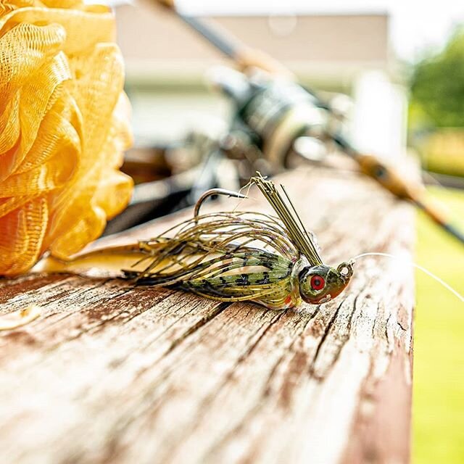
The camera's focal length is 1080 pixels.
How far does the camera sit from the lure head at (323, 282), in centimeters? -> 37 cm or so.
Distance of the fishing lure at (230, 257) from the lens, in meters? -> Maybe 0.38 m.
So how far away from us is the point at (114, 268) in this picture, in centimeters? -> That's 43 cm.
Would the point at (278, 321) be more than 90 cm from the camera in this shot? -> no
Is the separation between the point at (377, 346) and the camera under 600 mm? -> yes
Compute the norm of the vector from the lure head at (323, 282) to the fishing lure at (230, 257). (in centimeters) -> About 4 cm, straight-line.
